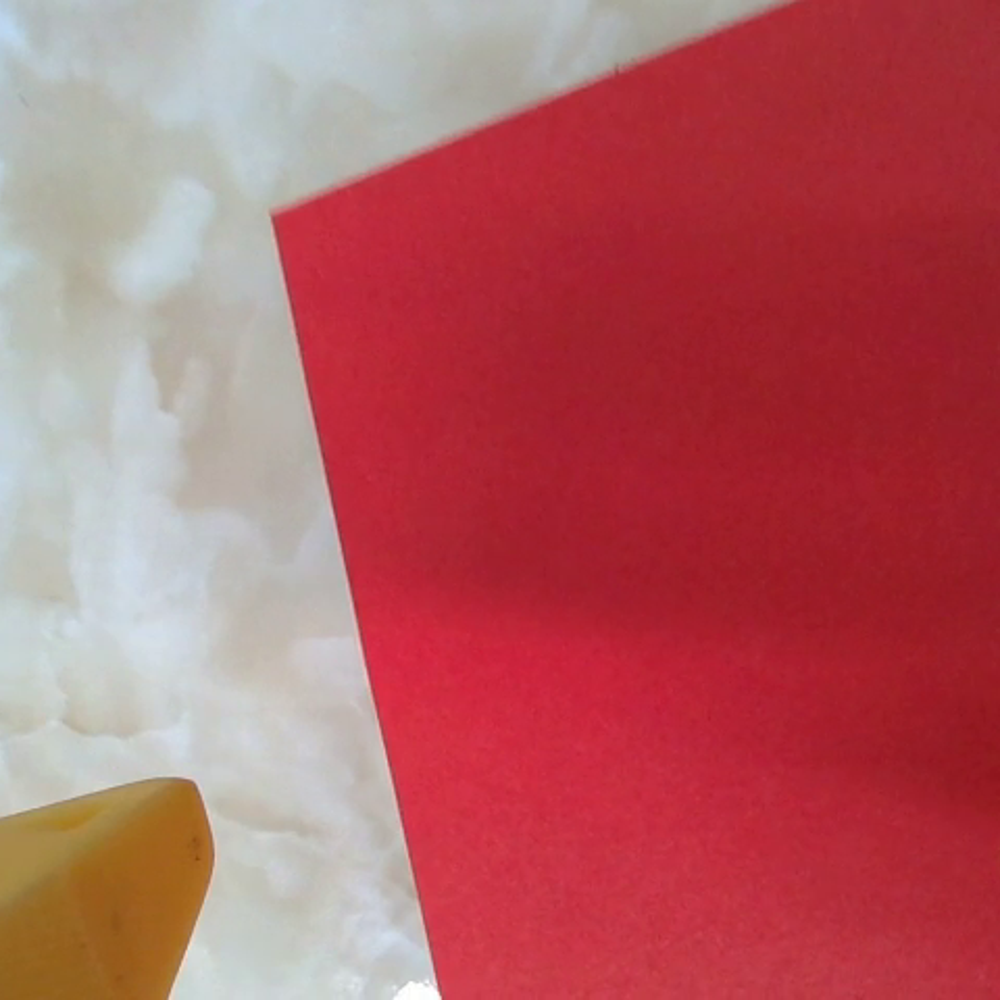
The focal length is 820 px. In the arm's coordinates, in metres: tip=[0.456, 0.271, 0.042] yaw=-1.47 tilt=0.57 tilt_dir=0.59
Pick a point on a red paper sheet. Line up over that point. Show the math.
Red paper sheet: at (792, 394)
Where the gripper would land: (662, 758)
Error right in the image ≈ 0.019 m
Error up in the image ≈ 0.052 m
Image right, in the arm's axes = (cos(yaw), sin(yaw)) = (cos(-1.47), sin(-1.47)) = (0.101, -0.995)
Image up, in the arm's axes = (-sin(yaw), cos(yaw)) = (0.995, 0.101)
Move = error right × image right + error up × image up = 0.019 × (0.101, -0.995) + 0.052 × (0.995, 0.101) = (0.054, -0.014) m
New position = tip + move = (0.456, 0.271) + (0.054, -0.014) = (0.510, 0.257) m
Length of the move = √(0.054² + (-0.014)²) = 0.056 m
Already lined up (within 0.02 m)? 0.056 ≥ 0.02, so no
